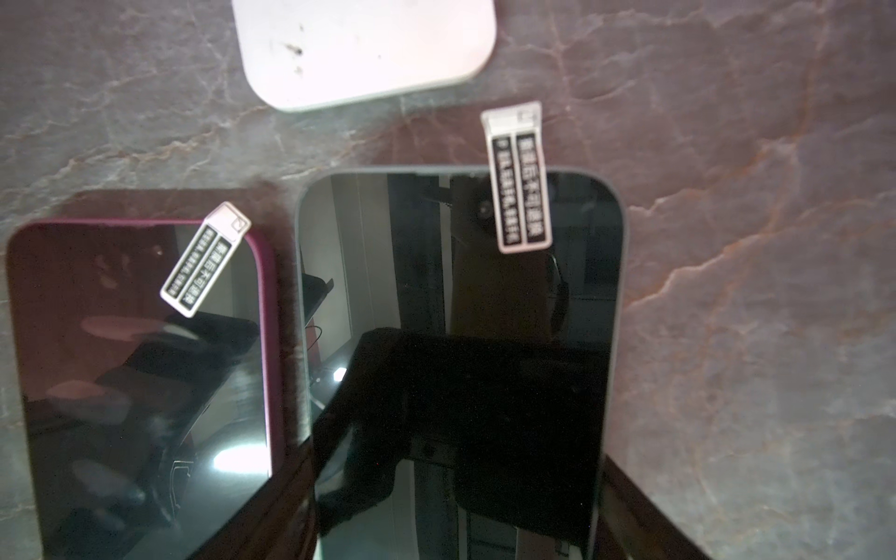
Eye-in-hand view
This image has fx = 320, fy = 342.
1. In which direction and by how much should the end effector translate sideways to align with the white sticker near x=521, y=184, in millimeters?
19 millimeters to the right
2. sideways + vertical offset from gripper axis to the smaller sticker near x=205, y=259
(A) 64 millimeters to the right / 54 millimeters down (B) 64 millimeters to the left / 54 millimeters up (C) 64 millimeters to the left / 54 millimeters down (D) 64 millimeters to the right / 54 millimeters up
(B) 64 millimeters to the left / 54 millimeters up
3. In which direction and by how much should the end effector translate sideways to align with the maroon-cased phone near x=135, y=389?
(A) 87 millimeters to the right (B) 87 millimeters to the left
(B) 87 millimeters to the left
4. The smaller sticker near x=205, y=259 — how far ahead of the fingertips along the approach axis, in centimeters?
1.3 centimeters
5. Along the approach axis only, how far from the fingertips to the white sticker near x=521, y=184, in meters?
0.019 meters
